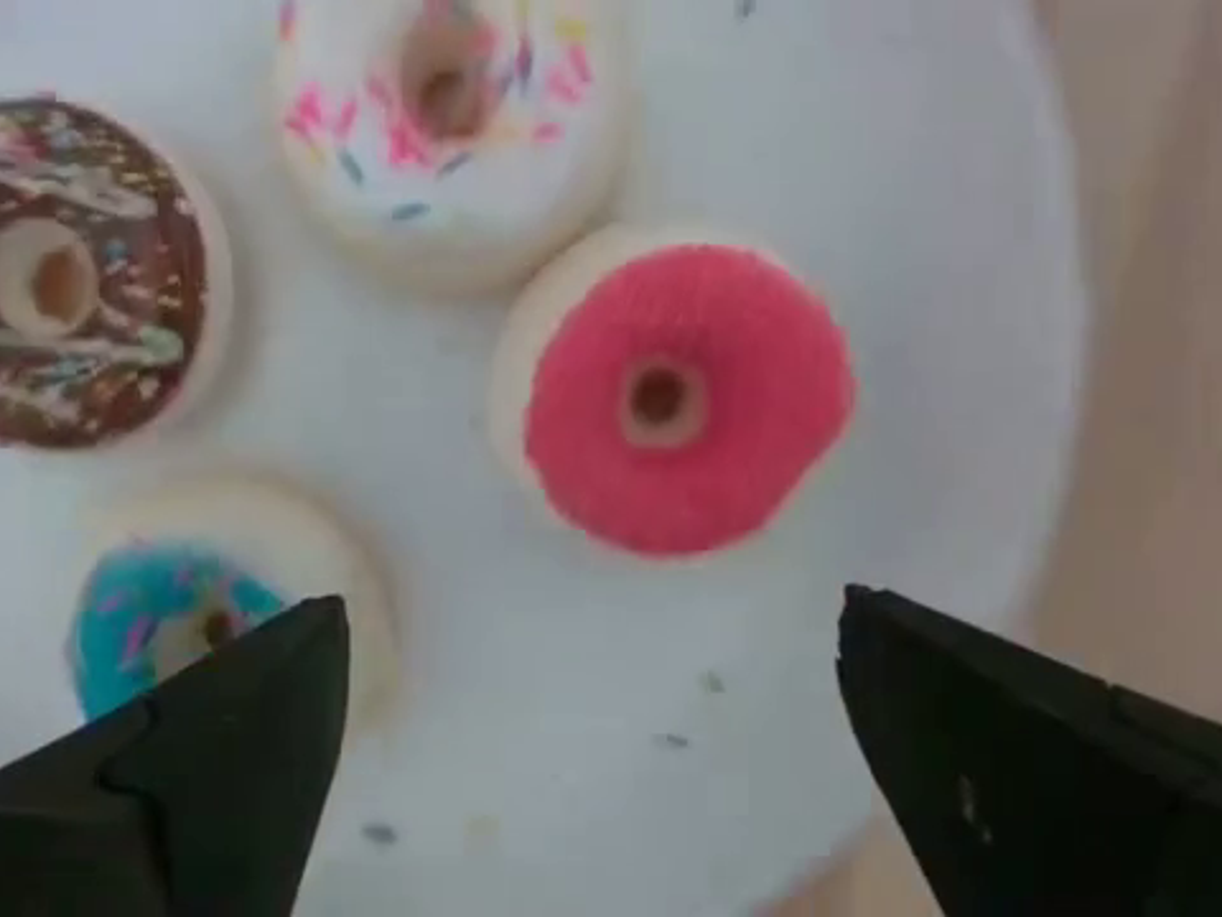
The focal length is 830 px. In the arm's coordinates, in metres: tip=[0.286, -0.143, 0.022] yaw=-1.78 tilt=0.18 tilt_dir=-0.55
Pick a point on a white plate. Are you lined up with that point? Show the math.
White plate: pixel (963, 306)
Going straight down, the gripper lands at: (563, 554)
Error right in the picture ≈ 0.058 m
Error up in the picture ≈ 0.040 m
Picture right, in the arm's axes = (cos(yaw), sin(yaw)) = (cos(-1.78), sin(-1.78)) = (-0.208, -0.978)
Picture up, in the arm's axes = (-sin(yaw), cos(yaw)) = (0.978, -0.208)
Move = error right · picture right + error up · picture up = 0.058 · (-0.208, -0.978) + 0.040 · (0.978, -0.208) = (0.027, -0.065) m
New position = tip + move = (0.286, -0.143) + (0.027, -0.065) = (0.313, -0.208) m
Length of the move = √(0.027² + (-0.065)²) = 0.070 m
Lined up (within 0.02 m)? 0.070 ≥ 0.02, so no
